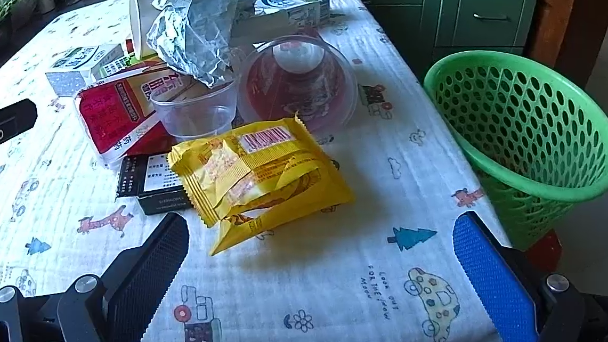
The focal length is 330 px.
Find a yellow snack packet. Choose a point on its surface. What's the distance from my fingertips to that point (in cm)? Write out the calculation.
Where the fingertips would meet: pixel (319, 214), depth ≈ 12.9 cm
Yellow snack packet: pixel (260, 177), depth ≈ 17.8 cm
Ahead = object depth − fingertip depth = 17.8 − 12.9 = 4.9 cm
Right of the fingertips ≈ -3.2 cm
Down from the fingertips ≈ -0.7 cm
Distance = √(ahead² + right² + down²) = √(4.9² + (-3.2)² + (-0.7)²) = 5.9 cm
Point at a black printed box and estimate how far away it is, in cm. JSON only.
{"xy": [148, 182], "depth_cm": 21.3}
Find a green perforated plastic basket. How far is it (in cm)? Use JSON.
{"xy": [527, 133], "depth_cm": 44.8}
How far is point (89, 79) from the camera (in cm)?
31.6
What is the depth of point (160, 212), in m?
0.21
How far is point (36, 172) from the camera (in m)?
0.24
